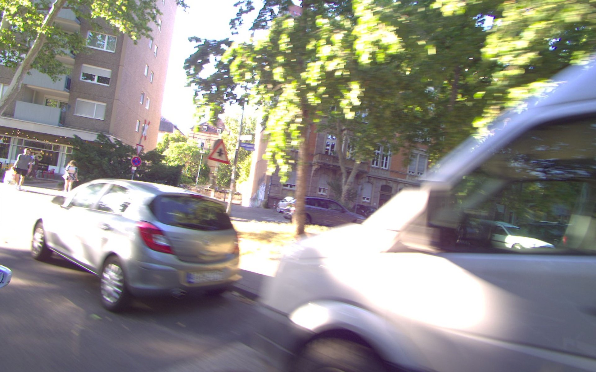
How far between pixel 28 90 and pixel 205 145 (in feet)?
178

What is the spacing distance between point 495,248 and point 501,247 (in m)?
0.02

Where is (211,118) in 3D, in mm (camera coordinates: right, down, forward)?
(-2081, -1728, 7263)

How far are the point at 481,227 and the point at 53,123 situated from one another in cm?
3077

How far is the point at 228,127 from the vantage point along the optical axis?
6841 centimetres

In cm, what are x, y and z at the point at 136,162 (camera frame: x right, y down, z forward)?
(-1013, -190, 1907)

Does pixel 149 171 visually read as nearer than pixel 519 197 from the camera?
No

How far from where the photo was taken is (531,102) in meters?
1.64

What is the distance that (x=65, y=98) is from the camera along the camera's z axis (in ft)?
85.5

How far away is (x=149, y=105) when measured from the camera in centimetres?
3329

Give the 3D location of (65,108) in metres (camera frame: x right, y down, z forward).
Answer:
(-19.97, -7.07, 26.12)

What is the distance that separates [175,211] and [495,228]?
3367mm

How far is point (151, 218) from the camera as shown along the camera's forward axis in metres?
3.49

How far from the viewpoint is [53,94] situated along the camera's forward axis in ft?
82.9

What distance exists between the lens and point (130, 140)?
2940cm

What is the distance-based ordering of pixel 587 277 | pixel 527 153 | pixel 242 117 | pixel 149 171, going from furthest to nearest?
pixel 149 171 > pixel 242 117 > pixel 587 277 > pixel 527 153

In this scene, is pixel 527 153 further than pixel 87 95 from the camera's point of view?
No

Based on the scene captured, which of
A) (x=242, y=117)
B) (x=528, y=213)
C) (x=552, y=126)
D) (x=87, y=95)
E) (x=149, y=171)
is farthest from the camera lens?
(x=87, y=95)

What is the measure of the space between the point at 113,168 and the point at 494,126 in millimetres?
21764

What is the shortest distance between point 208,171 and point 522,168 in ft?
259

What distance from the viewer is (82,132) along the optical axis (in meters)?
23.7

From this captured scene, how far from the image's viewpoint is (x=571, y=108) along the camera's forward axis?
4.77 feet

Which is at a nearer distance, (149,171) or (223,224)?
(223,224)
